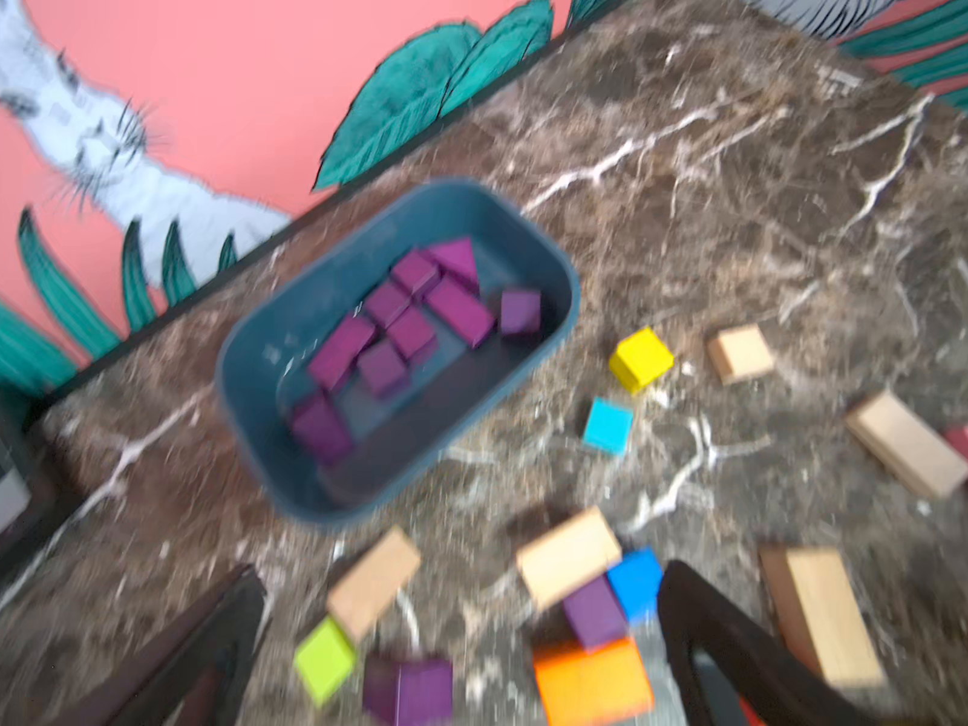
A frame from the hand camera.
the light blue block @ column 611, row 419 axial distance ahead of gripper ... 17.8cm
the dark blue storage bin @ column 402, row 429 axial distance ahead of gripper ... 19.6cm
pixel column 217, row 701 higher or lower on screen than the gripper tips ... lower
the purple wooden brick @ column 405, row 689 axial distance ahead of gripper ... 6.7cm
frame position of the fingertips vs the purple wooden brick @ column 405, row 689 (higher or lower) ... higher
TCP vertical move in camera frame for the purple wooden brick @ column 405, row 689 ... down
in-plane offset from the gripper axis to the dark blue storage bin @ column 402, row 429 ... 4.4cm left / 10.6cm down
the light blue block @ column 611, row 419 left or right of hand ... right
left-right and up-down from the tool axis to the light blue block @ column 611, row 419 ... 11.0cm right / 8.4cm down
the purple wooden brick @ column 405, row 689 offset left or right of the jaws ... 3.1cm left
